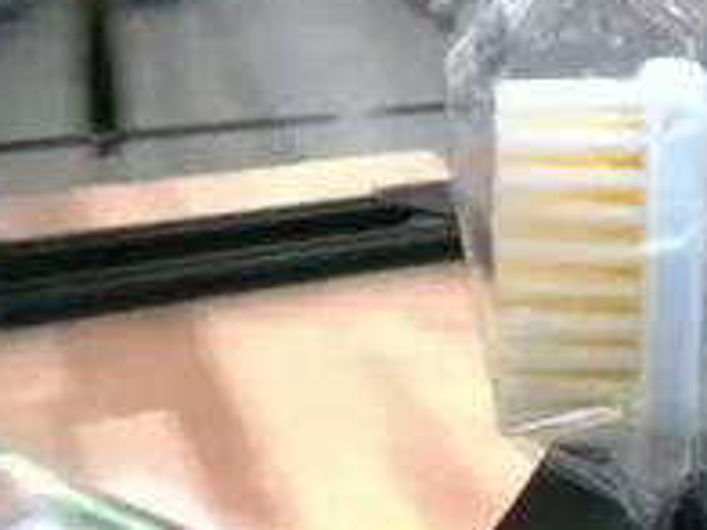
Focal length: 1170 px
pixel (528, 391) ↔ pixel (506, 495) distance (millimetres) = 506
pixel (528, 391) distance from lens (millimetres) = 88
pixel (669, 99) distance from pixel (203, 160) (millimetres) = 2988
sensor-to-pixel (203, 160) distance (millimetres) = 3034
